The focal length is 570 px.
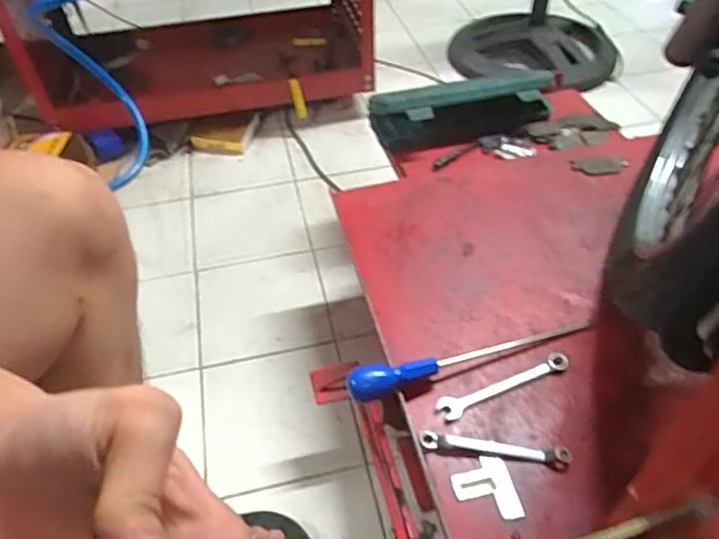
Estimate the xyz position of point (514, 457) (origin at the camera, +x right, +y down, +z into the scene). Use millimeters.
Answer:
(144, 175, 532)

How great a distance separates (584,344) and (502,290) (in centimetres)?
10.8

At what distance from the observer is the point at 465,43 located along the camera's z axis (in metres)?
1.327

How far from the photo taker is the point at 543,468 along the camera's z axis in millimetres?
525

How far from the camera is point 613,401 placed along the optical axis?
21.66 inches

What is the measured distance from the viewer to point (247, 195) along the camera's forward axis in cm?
108.5

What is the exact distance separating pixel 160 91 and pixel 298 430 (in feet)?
2.640

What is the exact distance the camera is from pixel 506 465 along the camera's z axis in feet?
1.727

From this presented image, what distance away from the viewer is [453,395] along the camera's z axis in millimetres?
580

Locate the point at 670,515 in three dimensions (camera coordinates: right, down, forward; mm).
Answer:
(143, 113, 263)

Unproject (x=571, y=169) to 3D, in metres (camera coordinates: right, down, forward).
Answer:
(0.297, -0.141, 0.802)

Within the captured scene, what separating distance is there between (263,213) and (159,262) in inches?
7.89

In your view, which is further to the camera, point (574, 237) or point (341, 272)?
point (341, 272)

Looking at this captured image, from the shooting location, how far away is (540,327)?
24.64 inches

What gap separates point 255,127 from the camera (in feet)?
3.989

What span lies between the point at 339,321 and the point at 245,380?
16.6cm

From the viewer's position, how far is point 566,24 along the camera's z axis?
125.1 centimetres

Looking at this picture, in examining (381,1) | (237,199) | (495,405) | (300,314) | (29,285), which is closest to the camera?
(29,285)

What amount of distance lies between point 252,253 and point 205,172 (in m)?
0.266

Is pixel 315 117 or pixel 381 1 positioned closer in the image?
pixel 315 117

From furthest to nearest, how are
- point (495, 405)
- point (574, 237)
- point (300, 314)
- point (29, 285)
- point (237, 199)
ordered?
1. point (237, 199)
2. point (300, 314)
3. point (574, 237)
4. point (495, 405)
5. point (29, 285)

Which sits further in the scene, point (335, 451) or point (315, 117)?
point (315, 117)

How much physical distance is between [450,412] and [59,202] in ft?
1.305
